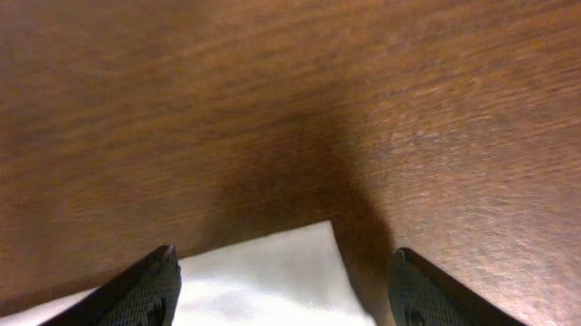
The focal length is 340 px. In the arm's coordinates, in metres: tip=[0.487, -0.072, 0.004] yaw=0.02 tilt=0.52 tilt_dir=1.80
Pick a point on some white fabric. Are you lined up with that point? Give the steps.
White fabric: at (269, 282)
Spot straight below the gripper: (288, 252)
Gap right in the image ≈ -0.006 m
Gap up in the image ≈ -0.010 m
Image right, in the arm's axes = (cos(yaw), sin(yaw)) = (cos(0.02), sin(0.02)) = (1.000, 0.020)
Image up, in the arm's axes = (-sin(yaw), cos(yaw)) = (-0.020, 1.000)
Move = gap right · image right + gap up · image up = -0.006 · (1.000, 0.020) + (-0.010) · (-0.020, 1.000) = (-0.006, -0.010) m
Goal = tip + move = (0.487, -0.072) + (-0.006, -0.010) = (0.481, -0.082) m
Distance to move = √((-0.006)² + (-0.010)²) = 0.012 m
Lined up (within 0.02 m)? 0.012 < 0.02, so yes
